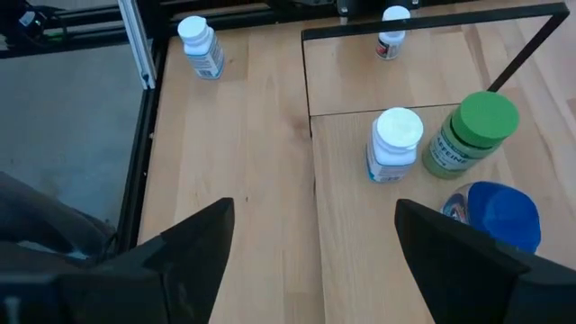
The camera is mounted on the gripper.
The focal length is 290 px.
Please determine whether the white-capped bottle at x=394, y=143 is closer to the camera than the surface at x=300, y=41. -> Yes.
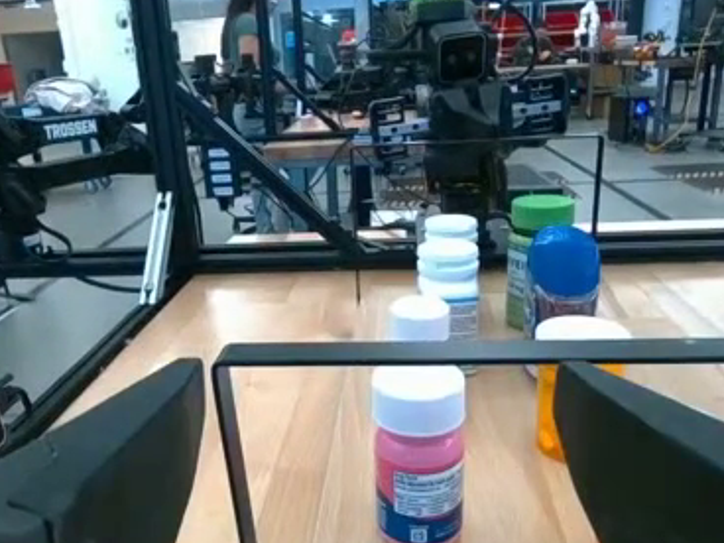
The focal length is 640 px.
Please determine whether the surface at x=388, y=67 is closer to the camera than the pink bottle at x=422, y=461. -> No.
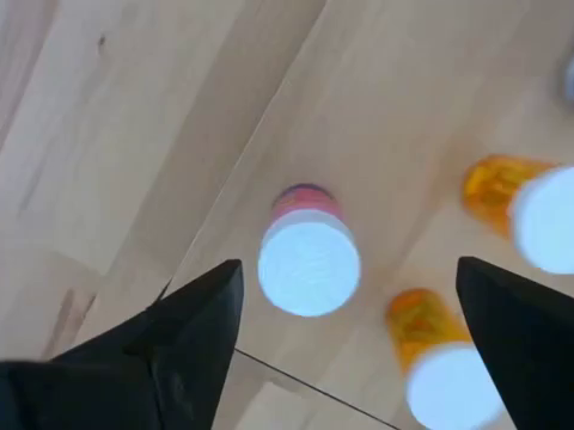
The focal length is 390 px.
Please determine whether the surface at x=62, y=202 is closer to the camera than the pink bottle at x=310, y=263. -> No.
